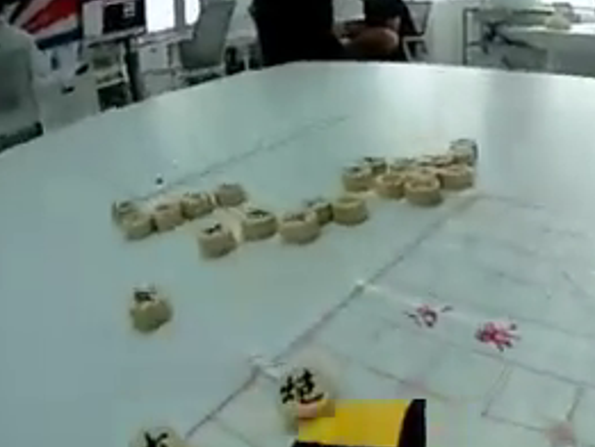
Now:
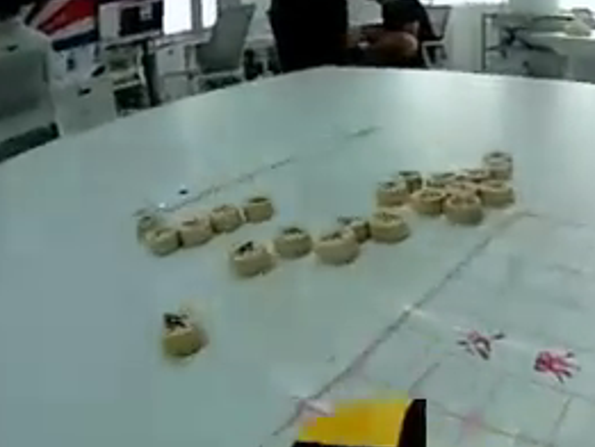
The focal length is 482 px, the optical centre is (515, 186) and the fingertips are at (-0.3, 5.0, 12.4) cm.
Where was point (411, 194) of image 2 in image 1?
[375, 179]
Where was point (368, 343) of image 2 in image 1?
[322, 315]
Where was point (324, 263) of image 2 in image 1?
[288, 243]
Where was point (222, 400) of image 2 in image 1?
[182, 367]
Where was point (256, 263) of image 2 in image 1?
[221, 243]
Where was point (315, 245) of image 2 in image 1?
[280, 226]
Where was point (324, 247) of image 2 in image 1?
[287, 228]
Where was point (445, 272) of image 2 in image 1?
[401, 250]
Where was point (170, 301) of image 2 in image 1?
[140, 280]
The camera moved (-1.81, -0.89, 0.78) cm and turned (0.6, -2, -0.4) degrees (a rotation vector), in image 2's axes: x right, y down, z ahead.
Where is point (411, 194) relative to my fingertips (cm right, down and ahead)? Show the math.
Match in image 1: (375, 179)
Lens distortion: too large to triangulate
Depth by eye ≈ 35.2 cm
Right of the camera = (x - centre x) * depth / focal length = (411 - 515) * 35.2 / 482 = -7.6 cm
Down from the camera = (y - centre y) * depth / focal length = (194 - 186) * 35.2 / 482 = 0.6 cm
Offset = (right, down, depth) - fingertips = (-7.6, 0.6, 35.2) - (-0.3, 5.0, 12.4) = (-7.3, -4.4, 22.8) cm
Between the fingers? no
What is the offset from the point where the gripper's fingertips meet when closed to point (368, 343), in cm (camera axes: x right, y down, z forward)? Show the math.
Match in image 1: (322, 315)
Lens distortion: too large to triangulate
Depth by eye ≈ 21.1 cm
Right of the camera ≈ -7.0 cm
Down from the camera ≈ 7.4 cm
Offset = (right, down, depth) - fingertips = (-7.0, 7.4, 21.1) - (-0.3, 5.0, 12.4) = (-6.7, 2.4, 8.7) cm
Between the fingers? no
